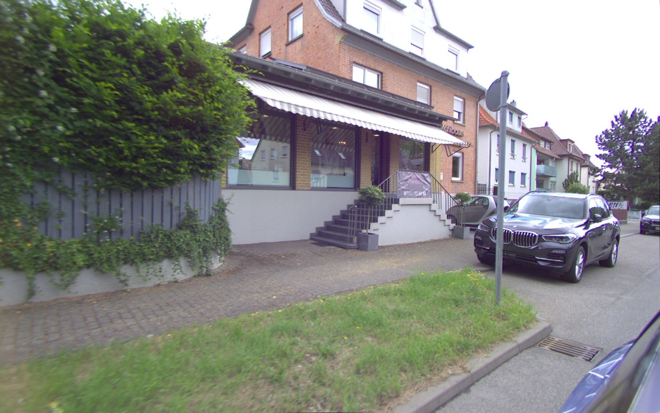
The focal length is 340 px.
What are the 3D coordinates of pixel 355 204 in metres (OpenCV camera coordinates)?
(0.78, 0.04, 8.83)

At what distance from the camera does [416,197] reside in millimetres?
10545

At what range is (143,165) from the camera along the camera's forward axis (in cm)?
452

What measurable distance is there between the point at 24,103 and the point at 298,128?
634 cm

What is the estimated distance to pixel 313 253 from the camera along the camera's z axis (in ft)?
25.1

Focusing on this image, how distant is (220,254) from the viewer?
19.9ft

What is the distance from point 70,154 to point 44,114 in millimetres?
485

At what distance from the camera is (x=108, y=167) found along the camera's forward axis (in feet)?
14.7

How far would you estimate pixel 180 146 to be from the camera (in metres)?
4.93

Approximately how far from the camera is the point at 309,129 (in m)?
9.75

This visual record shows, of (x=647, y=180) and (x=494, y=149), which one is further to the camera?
(x=647, y=180)

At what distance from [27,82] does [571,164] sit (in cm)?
5769

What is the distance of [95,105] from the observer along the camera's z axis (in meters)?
4.22

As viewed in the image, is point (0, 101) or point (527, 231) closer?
point (0, 101)

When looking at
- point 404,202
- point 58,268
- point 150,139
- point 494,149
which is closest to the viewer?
point 58,268

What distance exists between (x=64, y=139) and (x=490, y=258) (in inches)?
316

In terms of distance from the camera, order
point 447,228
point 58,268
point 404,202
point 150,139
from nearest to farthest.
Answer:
point 58,268
point 150,139
point 404,202
point 447,228

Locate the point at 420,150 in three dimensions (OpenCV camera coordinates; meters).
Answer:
(4.07, -2.12, 14.59)

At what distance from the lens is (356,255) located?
766cm

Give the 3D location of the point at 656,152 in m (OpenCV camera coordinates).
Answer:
(37.12, -5.39, 38.35)

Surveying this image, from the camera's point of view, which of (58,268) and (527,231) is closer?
(58,268)

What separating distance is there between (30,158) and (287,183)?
6.15 m

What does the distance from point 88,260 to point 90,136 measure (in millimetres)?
1490
